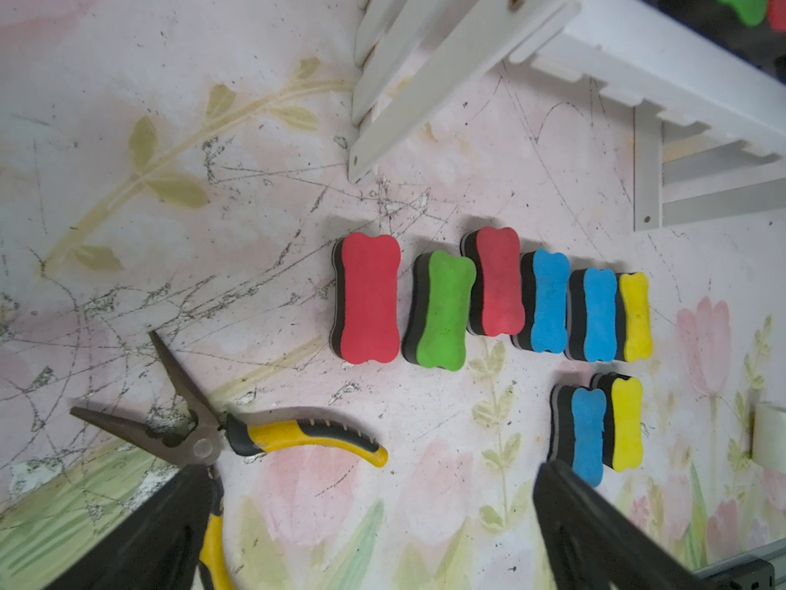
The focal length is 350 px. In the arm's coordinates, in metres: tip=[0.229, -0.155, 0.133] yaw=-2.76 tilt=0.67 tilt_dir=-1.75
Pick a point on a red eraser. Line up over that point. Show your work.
Red eraser: pixel (367, 341)
Spot straight below the gripper: (296, 395)
Gap right in the image ≈ 0.038 m
Gap up in the image ≈ 0.030 m
Image right, in the arm's axes = (cos(yaw), sin(yaw)) = (cos(-2.76), sin(-2.76)) = (-0.928, -0.372)
Image up, in the arm's axes = (-sin(yaw), cos(yaw)) = (0.372, -0.928)
Move = gap right * image right + gap up * image up = 0.038 * (-0.928, -0.372) + 0.030 * (0.372, -0.928) = (-0.024, -0.042) m
Target = tip + move = (0.229, -0.155) + (-0.024, -0.042) = (0.205, -0.197) m
Distance to move = sqrt((-0.024)^2 + (-0.042)^2) = 0.048 m
Lined up before moving (within 0.02 m)? 0.048 >= 0.02, so no
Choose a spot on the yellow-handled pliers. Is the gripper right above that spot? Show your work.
Yellow-handled pliers: pixel (186, 450)
Spot straight below the gripper: (296, 395)
Gap right in the image ≈ -0.055 m
Gap up in the image ≈ -0.018 m
Image right, in the arm's axes = (cos(yaw), sin(yaw)) = (cos(-2.76), sin(-2.76)) = (-0.928, -0.372)
Image up, in the arm's axes = (-sin(yaw), cos(yaw)) = (0.372, -0.928)
Move = gap right * image right + gap up * image up = -0.055 * (-0.928, -0.372) + (-0.018) * (0.372, -0.928) = (0.044, 0.037) m
Target = tip + move = (0.229, -0.155) + (0.044, 0.037) = (0.273, -0.118) m
Distance to move = sqrt(0.044^2 + 0.037^2) = 0.057 m
Lined up (within 0.02 m)? 0.057 >= 0.02, so no
